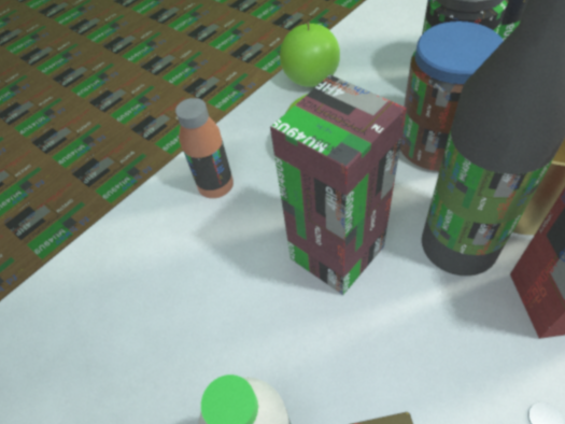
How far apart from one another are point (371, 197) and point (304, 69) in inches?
11.23

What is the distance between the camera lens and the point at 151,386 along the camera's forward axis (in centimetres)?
41.3

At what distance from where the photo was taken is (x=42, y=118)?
5.820 feet

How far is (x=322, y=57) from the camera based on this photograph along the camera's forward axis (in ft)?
1.925

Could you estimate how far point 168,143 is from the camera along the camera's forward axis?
162.6 cm

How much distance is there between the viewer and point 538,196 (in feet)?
1.388

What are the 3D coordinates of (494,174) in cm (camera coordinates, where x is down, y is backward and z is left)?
(-2.7, -33.4, -15.3)

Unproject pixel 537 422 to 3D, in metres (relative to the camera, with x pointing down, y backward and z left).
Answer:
(0.168, -0.365, -0.204)

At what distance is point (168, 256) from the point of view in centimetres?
49.5

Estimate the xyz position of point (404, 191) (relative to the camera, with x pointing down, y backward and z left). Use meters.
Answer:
(-0.023, -0.518, -0.136)

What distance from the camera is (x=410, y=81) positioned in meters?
0.472

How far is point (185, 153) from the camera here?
0.487m

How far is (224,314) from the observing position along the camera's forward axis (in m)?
0.448

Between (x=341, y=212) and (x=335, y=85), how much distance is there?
0.096m
